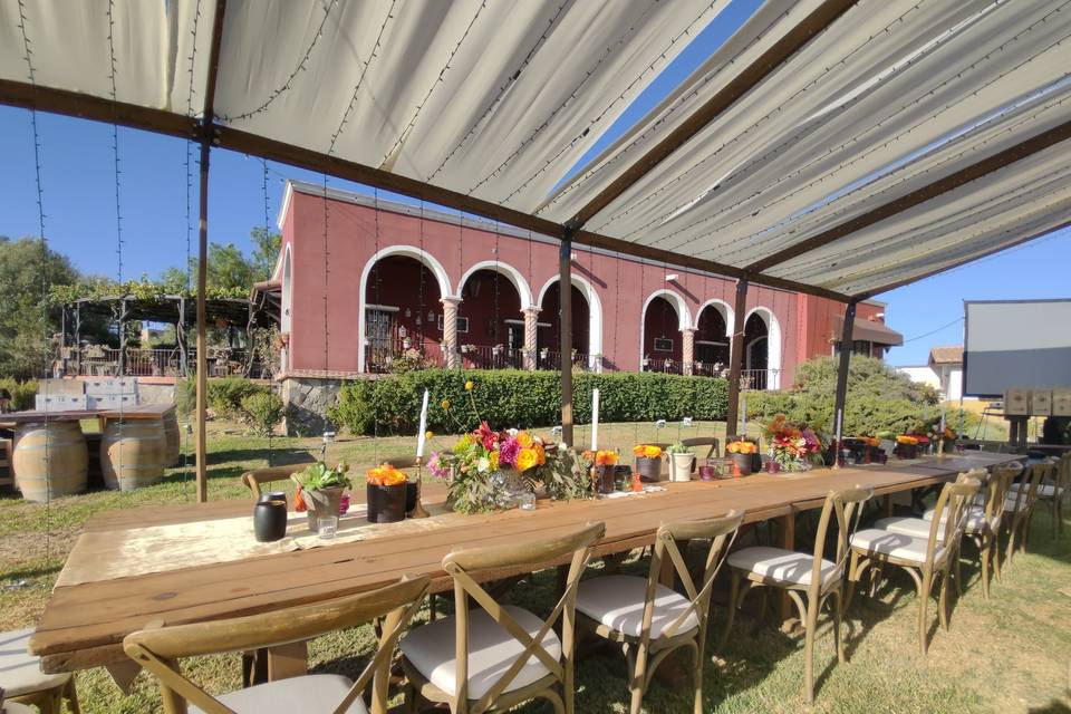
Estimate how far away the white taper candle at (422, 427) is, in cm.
208.2
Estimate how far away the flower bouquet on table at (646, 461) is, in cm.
288.9
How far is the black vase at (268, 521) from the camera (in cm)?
165.1
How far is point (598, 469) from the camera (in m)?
2.508
